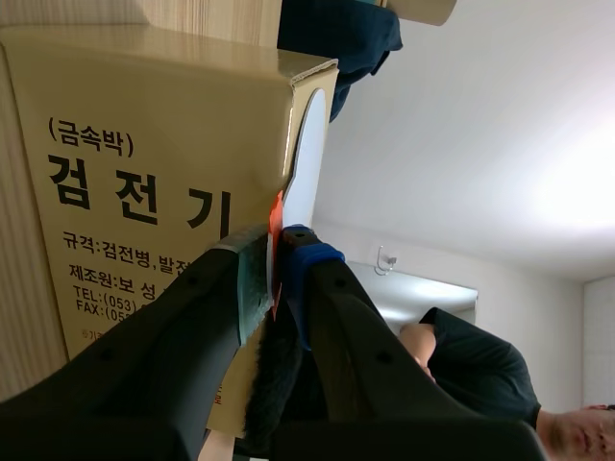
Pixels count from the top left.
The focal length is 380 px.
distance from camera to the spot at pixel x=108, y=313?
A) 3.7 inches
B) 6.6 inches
B
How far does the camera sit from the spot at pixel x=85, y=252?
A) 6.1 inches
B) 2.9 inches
A
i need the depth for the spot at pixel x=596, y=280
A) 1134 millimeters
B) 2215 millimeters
B
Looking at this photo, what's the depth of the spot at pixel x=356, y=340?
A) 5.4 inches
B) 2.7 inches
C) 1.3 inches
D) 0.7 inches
B
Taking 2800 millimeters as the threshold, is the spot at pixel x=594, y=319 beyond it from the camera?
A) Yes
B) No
B
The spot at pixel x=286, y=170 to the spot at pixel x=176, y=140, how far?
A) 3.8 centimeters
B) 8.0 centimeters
A
